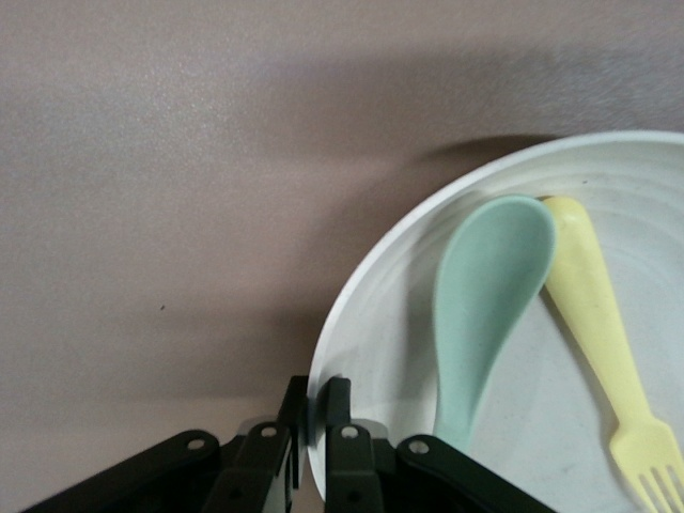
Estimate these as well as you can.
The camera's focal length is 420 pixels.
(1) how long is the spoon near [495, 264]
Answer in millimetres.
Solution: Roughly 79mm at its longest.
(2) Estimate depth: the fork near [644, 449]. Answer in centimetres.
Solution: I'd say 17.9cm.
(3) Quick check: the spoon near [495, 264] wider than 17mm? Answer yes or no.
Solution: yes
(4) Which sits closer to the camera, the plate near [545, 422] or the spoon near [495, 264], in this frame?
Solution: The spoon is nearer the lens.
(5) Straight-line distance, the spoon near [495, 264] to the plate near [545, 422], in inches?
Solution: Looks like 3.4in.
